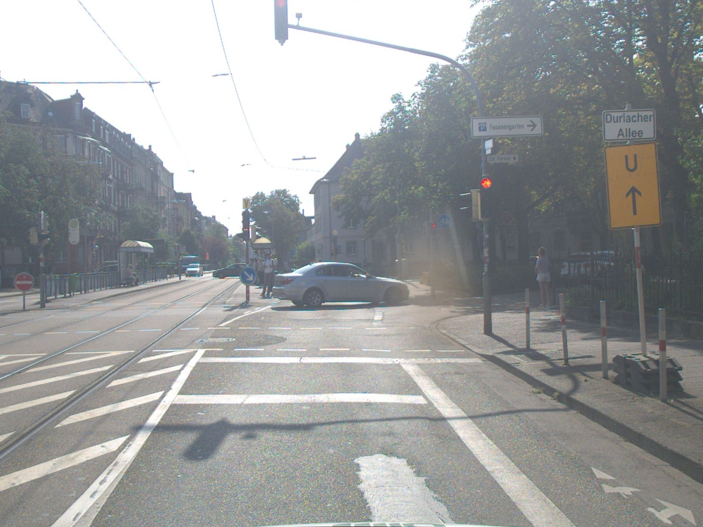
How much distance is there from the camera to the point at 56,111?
77.6 m

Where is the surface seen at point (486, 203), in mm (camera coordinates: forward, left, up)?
(32523, -6197, 2593)

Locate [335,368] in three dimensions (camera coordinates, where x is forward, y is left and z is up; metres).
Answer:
(10.26, 0.24, -1.45)

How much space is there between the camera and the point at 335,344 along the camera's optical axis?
13179 mm

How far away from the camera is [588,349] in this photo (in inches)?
430

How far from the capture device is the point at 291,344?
13.1 m

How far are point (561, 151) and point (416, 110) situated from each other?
15.2 meters

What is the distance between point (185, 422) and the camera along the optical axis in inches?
271

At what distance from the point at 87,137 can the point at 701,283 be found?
253 feet

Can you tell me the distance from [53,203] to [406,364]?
50901 mm

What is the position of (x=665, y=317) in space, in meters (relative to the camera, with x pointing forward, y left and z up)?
(12.25, -5.41, -0.89)

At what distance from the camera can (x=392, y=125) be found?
35.2 m

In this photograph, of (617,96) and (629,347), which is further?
(617,96)

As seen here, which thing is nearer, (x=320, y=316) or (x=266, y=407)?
(x=266, y=407)

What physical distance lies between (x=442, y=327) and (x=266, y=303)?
11.2 meters

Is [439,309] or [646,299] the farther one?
[439,309]

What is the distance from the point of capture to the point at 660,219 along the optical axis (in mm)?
7877

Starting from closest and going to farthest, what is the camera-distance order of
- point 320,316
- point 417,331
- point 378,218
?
1. point 417,331
2. point 320,316
3. point 378,218

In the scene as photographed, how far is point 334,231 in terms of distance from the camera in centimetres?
6937

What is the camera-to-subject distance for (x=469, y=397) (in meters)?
8.30

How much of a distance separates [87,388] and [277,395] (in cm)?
243

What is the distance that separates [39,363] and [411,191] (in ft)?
88.2

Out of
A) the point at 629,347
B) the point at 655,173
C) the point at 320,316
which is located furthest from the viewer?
the point at 320,316
